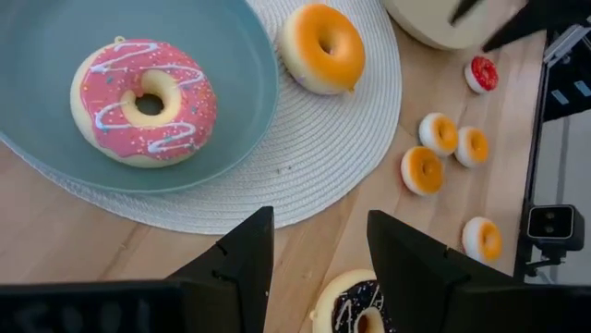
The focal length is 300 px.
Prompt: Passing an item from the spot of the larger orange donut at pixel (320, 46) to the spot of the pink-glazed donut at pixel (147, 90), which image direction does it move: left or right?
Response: left

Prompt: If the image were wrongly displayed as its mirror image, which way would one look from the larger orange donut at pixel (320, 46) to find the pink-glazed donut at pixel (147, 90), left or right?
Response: right

